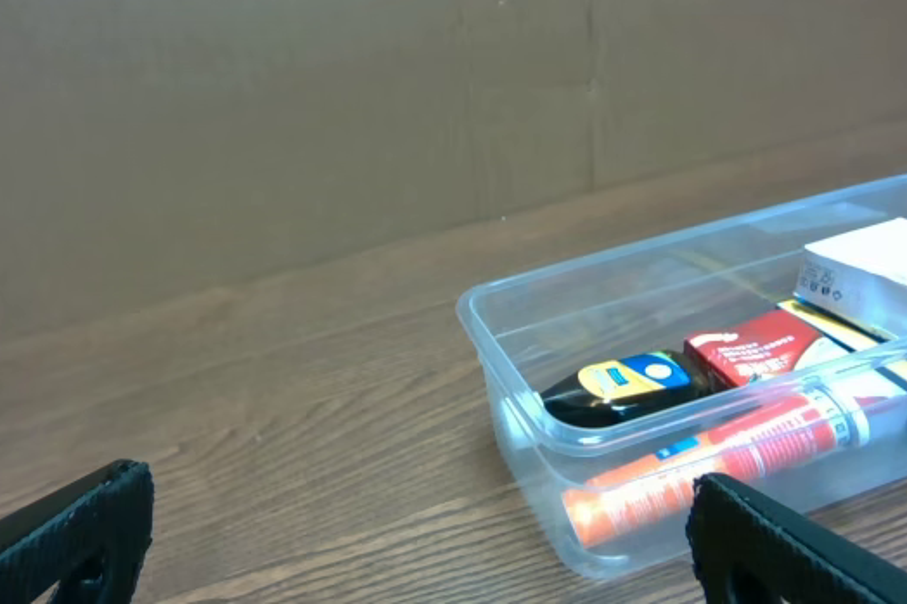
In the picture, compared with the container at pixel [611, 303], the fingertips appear lower.
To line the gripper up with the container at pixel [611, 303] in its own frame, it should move 4.5 in right and 3.1 in down.
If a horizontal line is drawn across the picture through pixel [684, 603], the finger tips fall above it.
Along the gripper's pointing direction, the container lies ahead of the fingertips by 8.9 in.
